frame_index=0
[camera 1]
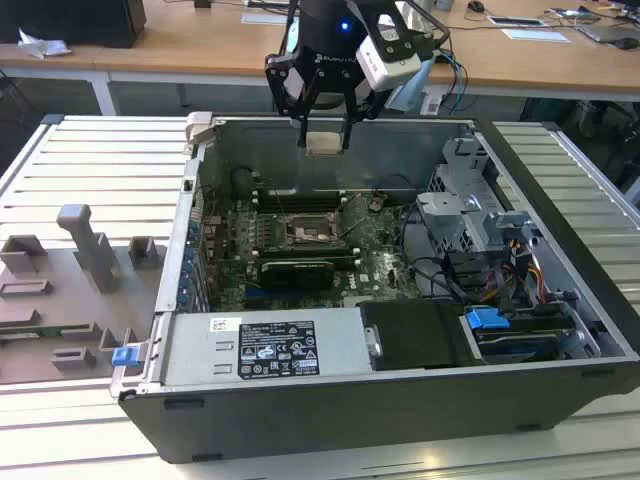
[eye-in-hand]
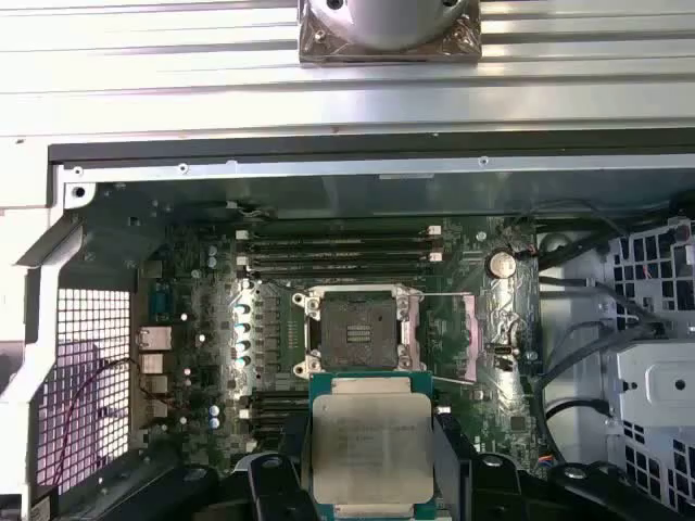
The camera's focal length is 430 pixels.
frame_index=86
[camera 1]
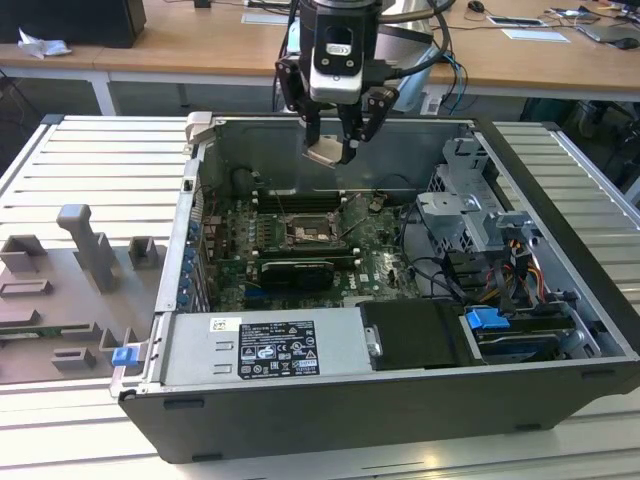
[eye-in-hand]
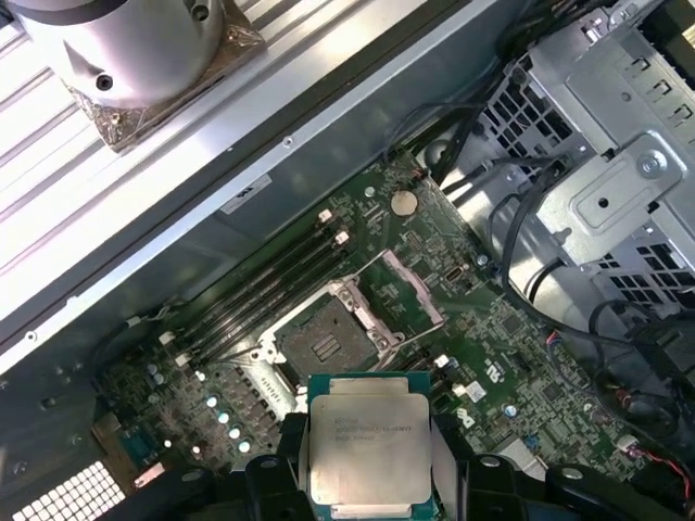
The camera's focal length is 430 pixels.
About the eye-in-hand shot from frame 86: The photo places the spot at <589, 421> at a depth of 31.9cm.
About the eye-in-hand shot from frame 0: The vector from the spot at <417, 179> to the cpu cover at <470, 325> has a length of 14.3cm.
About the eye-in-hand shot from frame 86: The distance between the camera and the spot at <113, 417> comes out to 30.2cm.
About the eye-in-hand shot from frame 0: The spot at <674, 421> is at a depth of 24.9cm.
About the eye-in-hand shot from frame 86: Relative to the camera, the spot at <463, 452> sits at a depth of 12.2cm.
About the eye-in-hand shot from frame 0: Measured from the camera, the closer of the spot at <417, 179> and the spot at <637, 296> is the spot at <417, 179>.
